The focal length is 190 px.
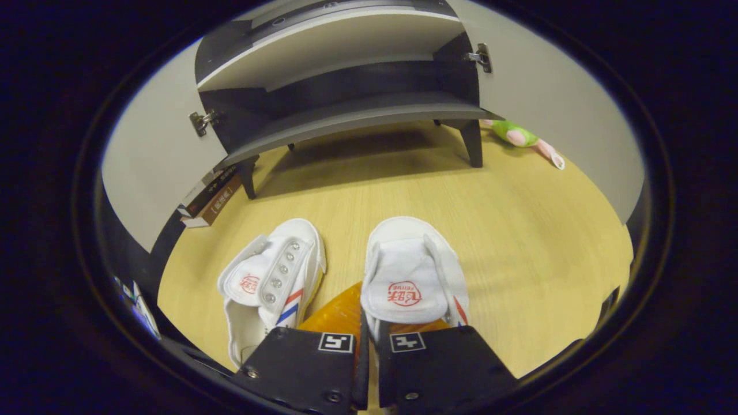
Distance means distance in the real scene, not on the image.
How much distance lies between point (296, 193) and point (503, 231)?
13.49 inches

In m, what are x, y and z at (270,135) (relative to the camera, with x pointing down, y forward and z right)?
(-0.157, 0.269, -0.183)

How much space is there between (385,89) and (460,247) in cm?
46.3

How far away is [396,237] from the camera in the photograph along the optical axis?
0.17 m

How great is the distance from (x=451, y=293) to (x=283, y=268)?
13.8 cm

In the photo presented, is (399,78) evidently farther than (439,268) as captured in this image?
Yes

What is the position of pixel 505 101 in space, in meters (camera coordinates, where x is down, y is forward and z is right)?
(-0.145, 0.130, 0.155)

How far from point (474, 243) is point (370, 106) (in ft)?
0.92

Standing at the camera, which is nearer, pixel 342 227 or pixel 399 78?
pixel 342 227

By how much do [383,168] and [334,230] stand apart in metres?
0.17

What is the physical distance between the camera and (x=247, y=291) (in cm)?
11.1

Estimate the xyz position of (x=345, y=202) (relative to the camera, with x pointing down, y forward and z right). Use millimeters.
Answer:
(-16, 278, -40)

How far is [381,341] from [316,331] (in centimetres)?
3.6

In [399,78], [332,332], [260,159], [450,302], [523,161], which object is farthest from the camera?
[260,159]

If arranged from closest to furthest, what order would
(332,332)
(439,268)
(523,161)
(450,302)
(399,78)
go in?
(332,332) → (450,302) → (439,268) → (523,161) → (399,78)

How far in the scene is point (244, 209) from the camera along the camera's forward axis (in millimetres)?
324

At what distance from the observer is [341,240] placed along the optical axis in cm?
22.7

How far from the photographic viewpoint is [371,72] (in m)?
0.35

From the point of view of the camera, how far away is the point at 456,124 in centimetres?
24.6

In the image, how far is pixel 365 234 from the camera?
227 mm

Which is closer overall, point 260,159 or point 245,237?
point 245,237

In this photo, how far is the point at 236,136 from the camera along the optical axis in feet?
0.90

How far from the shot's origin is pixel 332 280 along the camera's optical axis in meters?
0.19
